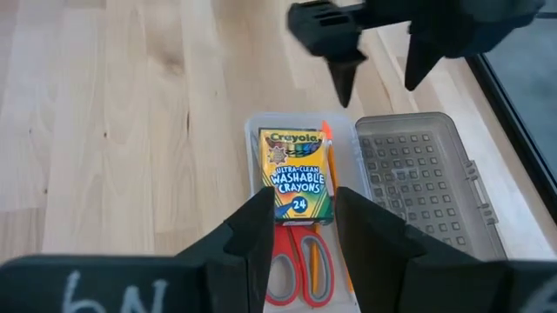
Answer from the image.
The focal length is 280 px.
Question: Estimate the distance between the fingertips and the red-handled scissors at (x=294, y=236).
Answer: about 19.3 cm

